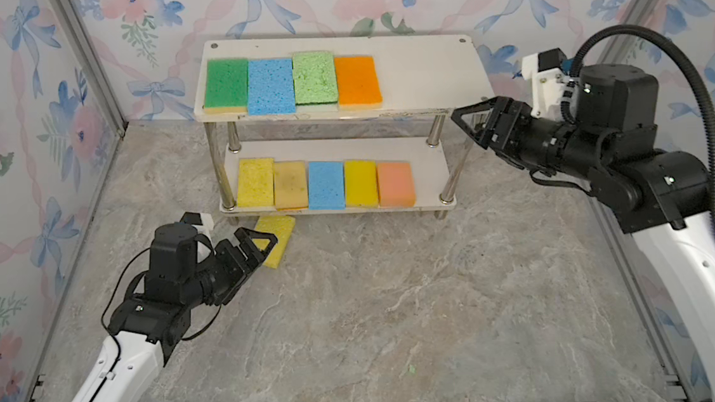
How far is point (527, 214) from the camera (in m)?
1.06
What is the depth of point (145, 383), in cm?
53.6
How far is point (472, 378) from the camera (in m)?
0.84
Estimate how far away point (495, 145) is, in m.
0.56
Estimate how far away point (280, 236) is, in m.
1.00
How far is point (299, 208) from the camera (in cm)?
98.5
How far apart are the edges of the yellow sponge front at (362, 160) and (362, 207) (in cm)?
11.1
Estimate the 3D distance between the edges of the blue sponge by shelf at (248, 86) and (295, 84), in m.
0.08
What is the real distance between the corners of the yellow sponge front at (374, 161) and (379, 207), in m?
0.11
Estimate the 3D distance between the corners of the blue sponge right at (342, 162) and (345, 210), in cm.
11.7
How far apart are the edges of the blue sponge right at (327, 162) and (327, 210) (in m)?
0.12
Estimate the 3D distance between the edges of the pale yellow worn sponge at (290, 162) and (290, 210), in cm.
11.3
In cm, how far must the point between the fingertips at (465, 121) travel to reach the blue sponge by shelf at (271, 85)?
31.5
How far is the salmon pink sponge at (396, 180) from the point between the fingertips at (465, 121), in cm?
36.1
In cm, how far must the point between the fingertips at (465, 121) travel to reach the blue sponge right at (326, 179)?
41.2
